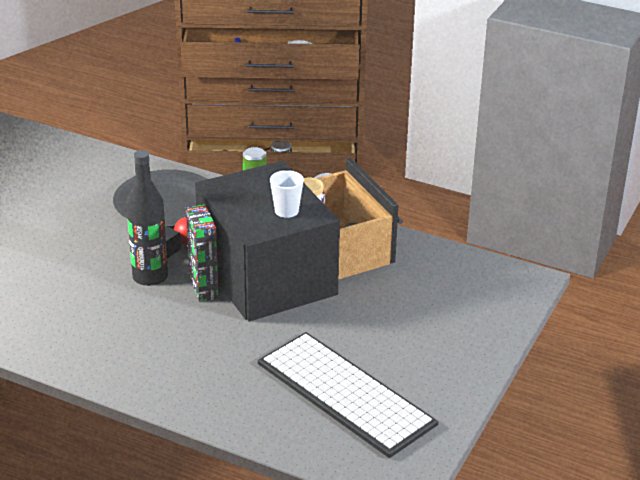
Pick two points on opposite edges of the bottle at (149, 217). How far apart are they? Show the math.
Physical span ~ 7.3 cm
Opposite edges: (128, 219), (164, 216)
Span in the image = sqrt((164 - 128)**2 + (219 - 216)**2) = 36 px
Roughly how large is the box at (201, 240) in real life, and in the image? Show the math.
Physical span ~ 19.9 cm
Opposite edges: (200, 205), (204, 300)
Span in the image = sqrt((204 - 200)**2 + (300 - 205)**2) = 95 px
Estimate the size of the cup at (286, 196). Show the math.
Physical span ~ 9.2 cm
Opposite edges: (286, 171), (286, 216)
Span in the image = 216 - 171 = 45 px
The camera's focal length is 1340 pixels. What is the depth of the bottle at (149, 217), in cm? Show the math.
Distance = focal length * physical span / span in the image = 1340 * 7.3 / 36 = 271.7 cm
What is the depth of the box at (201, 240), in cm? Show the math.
Distance = focal length * physical span / span in the image = 1340 * 19.9 / 95 = 280.7 cm
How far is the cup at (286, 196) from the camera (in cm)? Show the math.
Distance = focal length * physical span / span in the image = 1340 * 9.2 / 45 = 274.0 cm
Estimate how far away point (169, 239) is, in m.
2.879
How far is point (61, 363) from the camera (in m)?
2.606
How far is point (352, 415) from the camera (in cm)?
246.9
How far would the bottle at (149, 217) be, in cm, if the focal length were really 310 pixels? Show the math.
Distance = focal length * physical span / span in the image = 310 * 7.3 / 36 = 62.9 cm
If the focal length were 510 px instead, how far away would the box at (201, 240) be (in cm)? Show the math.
Distance = focal length * physical span / span in the image = 510 * 19.9 / 95 = 106.8 cm
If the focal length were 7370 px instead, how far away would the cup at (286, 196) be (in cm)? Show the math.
Distance = focal length * physical span / span in the image = 7370 * 9.2 / 45 = 1506.8 cm
